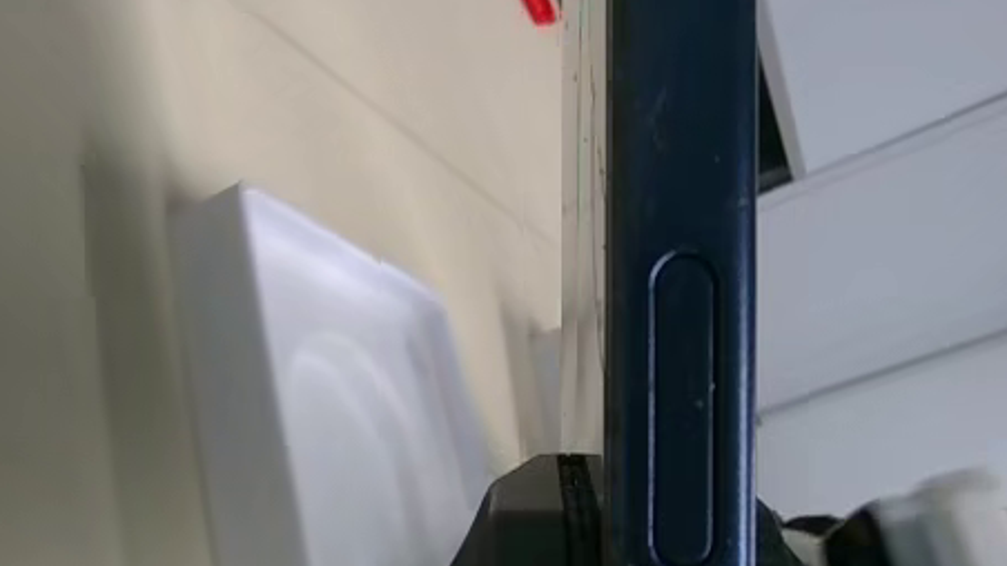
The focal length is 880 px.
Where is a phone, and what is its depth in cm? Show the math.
Position in the image: (685, 382)
Edge pixels: (607, 401), (754, 401)
Span in pixels = 754 - 607 = 147 px
Real span ≈ 1.0 cm
Depth = focal length × real span / span in pixels = 880 × 1.0 / 147 = 6.0 cm
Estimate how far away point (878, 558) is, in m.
0.19
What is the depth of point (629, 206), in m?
0.06
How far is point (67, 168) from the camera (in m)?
0.19
